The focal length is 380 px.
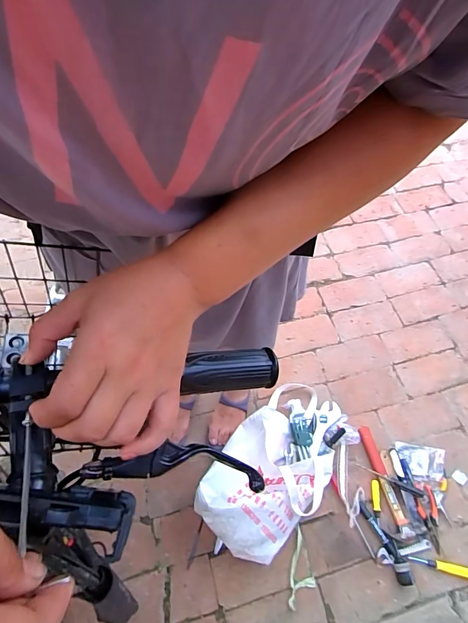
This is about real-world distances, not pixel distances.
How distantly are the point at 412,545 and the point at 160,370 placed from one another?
1.101 meters

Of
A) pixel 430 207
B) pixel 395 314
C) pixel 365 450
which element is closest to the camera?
pixel 365 450

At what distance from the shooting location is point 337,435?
44.25 inches

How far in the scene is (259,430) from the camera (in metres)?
1.033

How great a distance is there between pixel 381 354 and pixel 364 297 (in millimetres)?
250

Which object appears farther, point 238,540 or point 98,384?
point 238,540

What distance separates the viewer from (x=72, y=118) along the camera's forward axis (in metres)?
0.158

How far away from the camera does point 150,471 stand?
28.0cm

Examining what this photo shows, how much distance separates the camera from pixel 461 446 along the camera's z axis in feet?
3.841

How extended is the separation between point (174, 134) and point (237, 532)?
93.2cm

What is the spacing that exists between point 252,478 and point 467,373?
1253mm

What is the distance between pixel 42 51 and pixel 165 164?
72 mm

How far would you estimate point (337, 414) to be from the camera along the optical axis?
115.6cm

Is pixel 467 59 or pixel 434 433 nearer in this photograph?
pixel 467 59

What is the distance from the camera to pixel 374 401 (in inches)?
48.31

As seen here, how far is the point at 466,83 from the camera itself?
0.206m

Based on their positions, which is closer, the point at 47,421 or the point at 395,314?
the point at 47,421

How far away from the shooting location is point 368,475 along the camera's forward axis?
1100 mm

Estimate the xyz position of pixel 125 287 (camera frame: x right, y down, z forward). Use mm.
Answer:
(-70, -15, 240)

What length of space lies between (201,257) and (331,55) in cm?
13.6

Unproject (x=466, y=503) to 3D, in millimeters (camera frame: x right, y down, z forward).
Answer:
(668, 554, 1084)

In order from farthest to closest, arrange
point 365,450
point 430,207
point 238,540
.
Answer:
point 430,207
point 365,450
point 238,540

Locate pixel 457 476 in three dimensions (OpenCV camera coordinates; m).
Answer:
(0.661, 0.488, 1.112)
